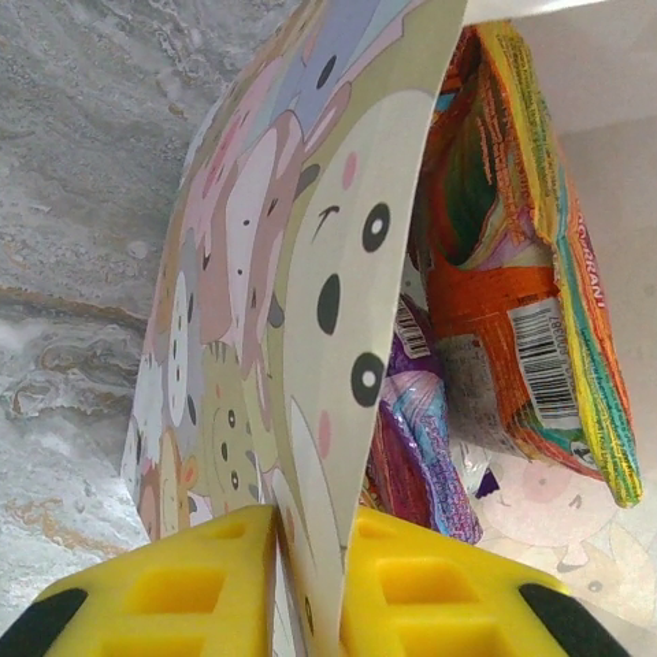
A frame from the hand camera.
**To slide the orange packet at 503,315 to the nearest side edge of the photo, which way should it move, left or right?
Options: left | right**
right

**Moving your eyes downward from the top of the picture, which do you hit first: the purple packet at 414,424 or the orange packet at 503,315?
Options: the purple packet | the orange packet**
the orange packet

